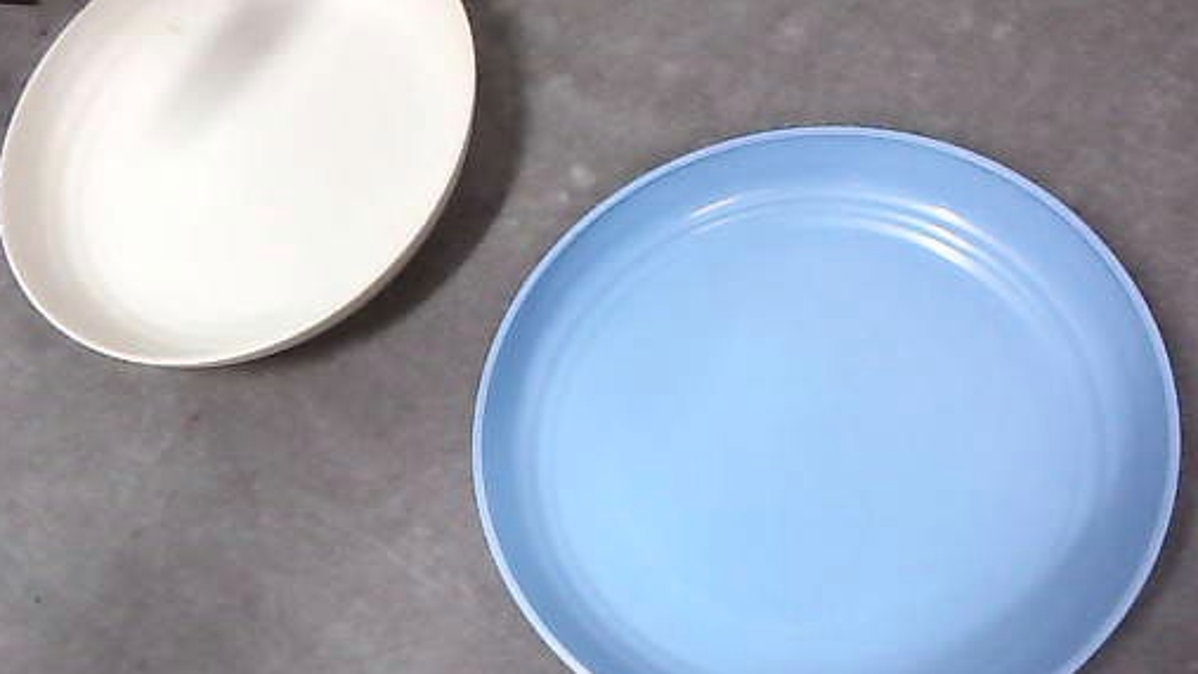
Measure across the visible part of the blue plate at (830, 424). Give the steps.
Actual size ≈ 19.8 cm
Edge pixels: (476, 444), (1177, 444)
Size in the image = 1177 - 476 = 701 px
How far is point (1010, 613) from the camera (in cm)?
30.0
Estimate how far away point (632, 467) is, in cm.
34.5
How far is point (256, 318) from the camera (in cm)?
40.2
